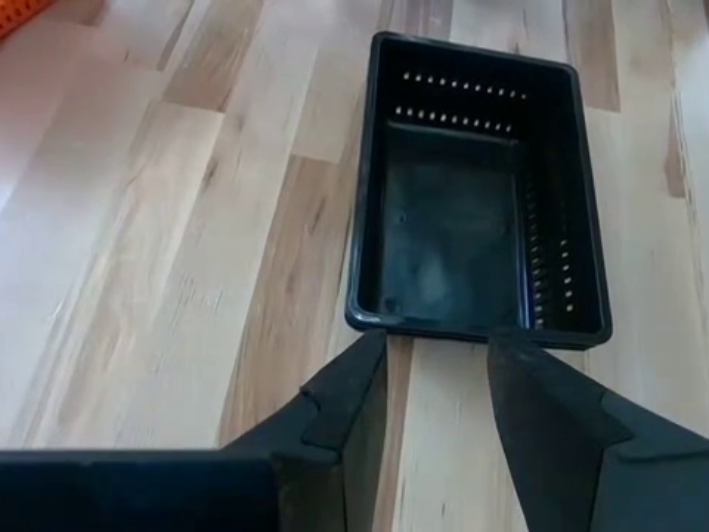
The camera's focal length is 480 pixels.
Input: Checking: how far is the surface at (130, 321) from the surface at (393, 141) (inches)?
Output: Best guess: 6.9 in.
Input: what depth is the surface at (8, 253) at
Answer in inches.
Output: Estimated at 10.1 in.
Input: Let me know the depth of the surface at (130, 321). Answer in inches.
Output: 9.7 in or so.
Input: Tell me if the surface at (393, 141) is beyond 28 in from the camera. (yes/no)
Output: No
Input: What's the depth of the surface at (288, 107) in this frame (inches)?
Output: 12.1 in.
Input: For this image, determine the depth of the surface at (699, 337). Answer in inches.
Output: The camera is 10.6 in from the surface at (699, 337).
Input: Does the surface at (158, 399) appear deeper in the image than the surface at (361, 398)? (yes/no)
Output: Yes
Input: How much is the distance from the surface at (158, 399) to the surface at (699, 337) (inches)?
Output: Looks like 11.9 in.
